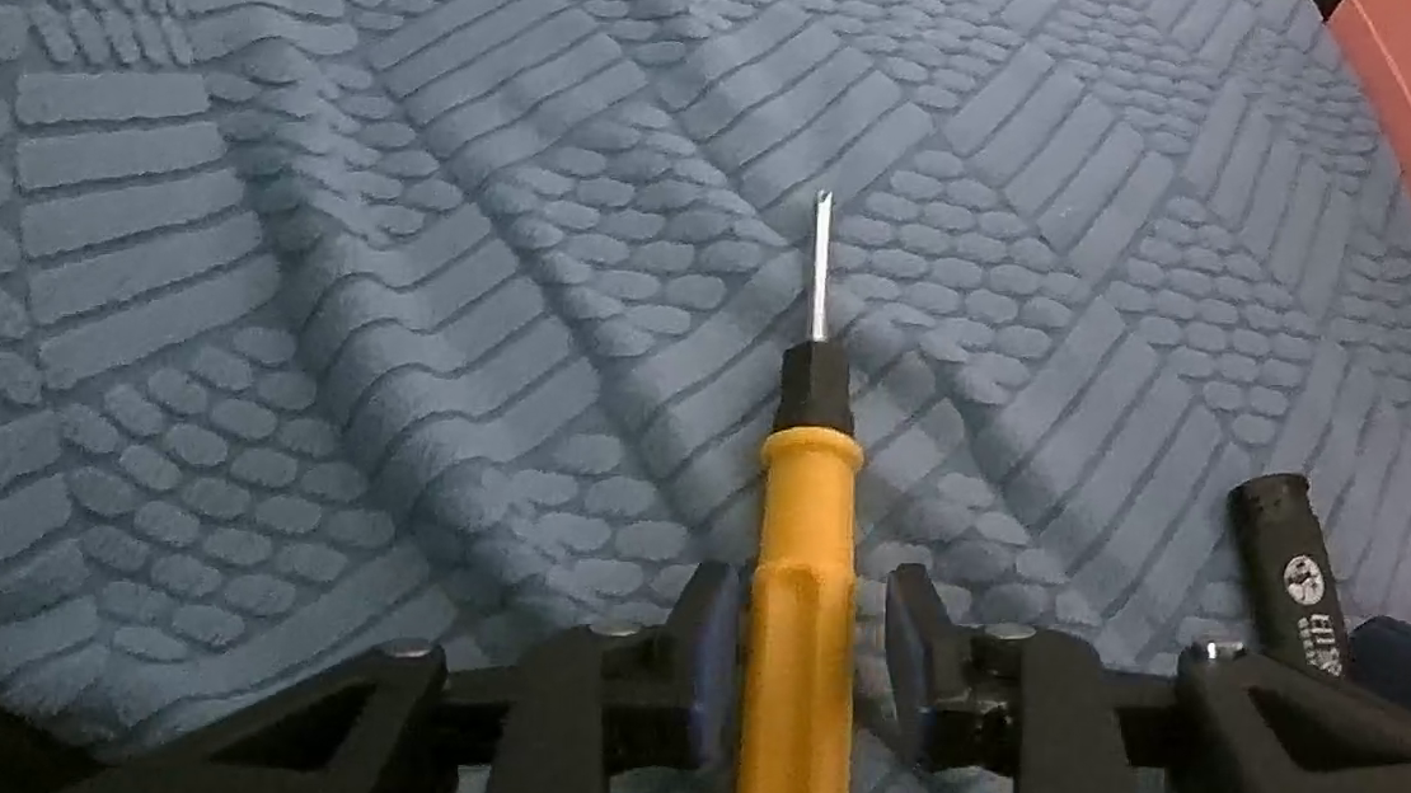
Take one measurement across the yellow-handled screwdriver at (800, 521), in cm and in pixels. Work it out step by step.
Physical size ~ 1.7 cm
Edge pixels: (760, 520), (855, 523)
Size in pixels = sqrt((855 - 760)**2 + (523 - 520)**2) = 95 px
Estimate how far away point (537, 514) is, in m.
0.176
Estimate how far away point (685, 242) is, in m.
0.221
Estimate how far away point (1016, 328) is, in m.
0.230
